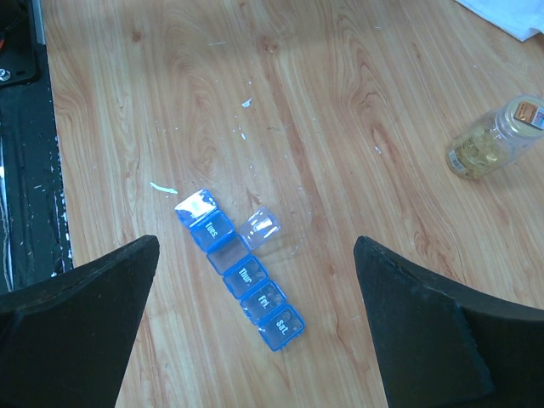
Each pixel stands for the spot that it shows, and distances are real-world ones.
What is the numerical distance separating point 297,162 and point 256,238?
0.10 meters

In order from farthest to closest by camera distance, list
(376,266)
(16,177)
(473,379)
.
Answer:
(16,177) > (376,266) > (473,379)

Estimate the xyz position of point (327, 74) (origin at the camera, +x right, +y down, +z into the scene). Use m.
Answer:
(0.070, -0.153, 0.396)

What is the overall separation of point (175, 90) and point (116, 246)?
19.5 centimetres

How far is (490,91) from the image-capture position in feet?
1.26

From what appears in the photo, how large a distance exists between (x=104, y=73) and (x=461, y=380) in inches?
18.17

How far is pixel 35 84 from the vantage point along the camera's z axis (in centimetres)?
40.5

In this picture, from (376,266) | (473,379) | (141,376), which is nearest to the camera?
(473,379)

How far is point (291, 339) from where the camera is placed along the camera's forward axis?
0.30 meters

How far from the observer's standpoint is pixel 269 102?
38.9cm

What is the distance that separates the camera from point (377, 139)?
37.3 cm

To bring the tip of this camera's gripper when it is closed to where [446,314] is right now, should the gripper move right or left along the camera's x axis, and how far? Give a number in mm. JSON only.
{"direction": "right", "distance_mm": 46}

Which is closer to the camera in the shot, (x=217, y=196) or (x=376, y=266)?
(x=376, y=266)

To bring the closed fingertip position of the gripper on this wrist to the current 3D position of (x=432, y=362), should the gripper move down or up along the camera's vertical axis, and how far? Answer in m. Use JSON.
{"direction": "down", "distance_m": 0.020}

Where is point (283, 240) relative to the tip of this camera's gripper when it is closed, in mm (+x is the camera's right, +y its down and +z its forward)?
(21, 21, 199)

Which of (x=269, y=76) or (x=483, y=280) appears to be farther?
(x=269, y=76)

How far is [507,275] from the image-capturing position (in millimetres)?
331

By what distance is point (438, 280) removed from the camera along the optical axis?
0.09 metres

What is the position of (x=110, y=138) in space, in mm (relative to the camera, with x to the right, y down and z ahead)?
(-185, -73, 384)

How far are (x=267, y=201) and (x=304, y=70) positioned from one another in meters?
0.17

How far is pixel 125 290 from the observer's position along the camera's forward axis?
0.391ft

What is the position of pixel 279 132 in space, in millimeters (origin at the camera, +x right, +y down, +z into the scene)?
(11, -80, 379)

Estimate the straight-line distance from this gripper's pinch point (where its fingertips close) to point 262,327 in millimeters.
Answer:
184

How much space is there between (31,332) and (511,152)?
354 millimetres

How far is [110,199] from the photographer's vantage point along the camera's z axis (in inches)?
14.38

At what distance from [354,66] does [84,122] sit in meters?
0.33

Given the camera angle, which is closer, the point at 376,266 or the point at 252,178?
the point at 376,266
